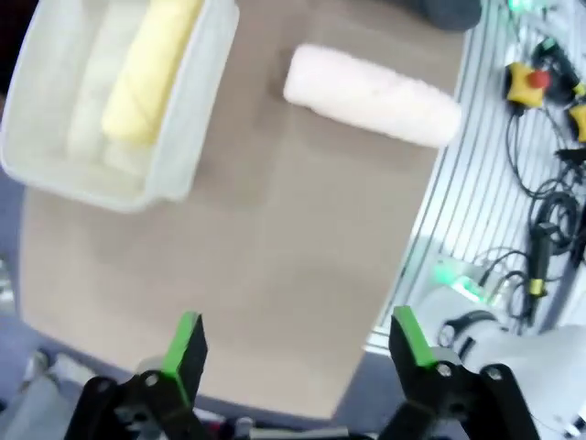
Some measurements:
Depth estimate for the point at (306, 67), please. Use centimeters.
33.9cm
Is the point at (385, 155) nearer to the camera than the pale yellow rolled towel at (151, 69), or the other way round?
The pale yellow rolled towel at (151, 69)
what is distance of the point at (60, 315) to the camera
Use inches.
17.7in
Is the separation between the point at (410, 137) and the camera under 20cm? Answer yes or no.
No
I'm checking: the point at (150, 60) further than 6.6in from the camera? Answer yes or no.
Yes
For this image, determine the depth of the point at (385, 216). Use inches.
17.7in
